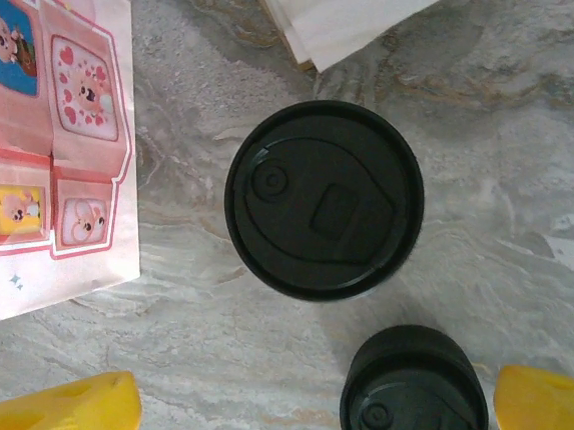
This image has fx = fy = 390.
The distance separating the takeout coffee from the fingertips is 8.5cm.
